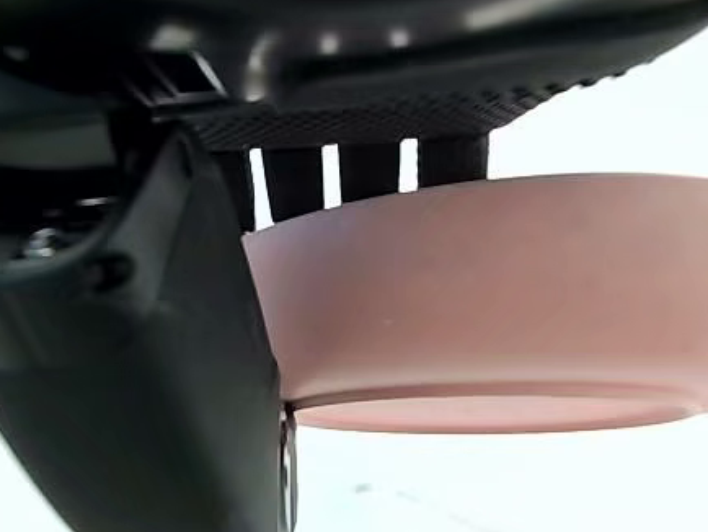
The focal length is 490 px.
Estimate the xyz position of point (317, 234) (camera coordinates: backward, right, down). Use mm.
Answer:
(-87, -7, -5)

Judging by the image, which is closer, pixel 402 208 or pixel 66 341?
pixel 66 341

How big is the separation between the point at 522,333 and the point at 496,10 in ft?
0.168

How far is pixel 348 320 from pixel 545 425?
0.455ft

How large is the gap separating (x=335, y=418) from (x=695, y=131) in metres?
0.471

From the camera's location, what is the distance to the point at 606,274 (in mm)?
83

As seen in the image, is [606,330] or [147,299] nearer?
[147,299]

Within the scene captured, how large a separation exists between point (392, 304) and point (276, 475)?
34mm

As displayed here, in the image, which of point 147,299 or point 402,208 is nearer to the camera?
point 147,299

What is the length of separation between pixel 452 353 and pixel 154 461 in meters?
0.049

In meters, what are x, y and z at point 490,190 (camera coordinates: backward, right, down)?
(-0.084, 0.022, -0.012)

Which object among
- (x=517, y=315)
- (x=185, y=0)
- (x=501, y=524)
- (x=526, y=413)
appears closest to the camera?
(x=185, y=0)

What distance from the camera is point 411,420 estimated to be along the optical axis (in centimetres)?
18.7

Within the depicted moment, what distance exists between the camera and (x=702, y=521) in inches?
12.78

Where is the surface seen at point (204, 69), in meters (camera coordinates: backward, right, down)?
(-0.052, -0.016, -0.020)

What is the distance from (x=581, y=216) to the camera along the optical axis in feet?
0.274

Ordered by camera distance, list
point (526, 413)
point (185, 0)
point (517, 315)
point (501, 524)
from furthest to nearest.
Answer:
point (501, 524) > point (526, 413) > point (517, 315) > point (185, 0)

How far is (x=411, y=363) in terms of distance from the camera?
0.084 m

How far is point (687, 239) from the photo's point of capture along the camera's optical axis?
85 millimetres

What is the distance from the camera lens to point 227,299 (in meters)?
0.063

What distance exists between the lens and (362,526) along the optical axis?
1.201 feet

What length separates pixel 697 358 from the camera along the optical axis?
8.7 centimetres

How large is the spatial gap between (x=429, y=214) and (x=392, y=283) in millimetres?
13
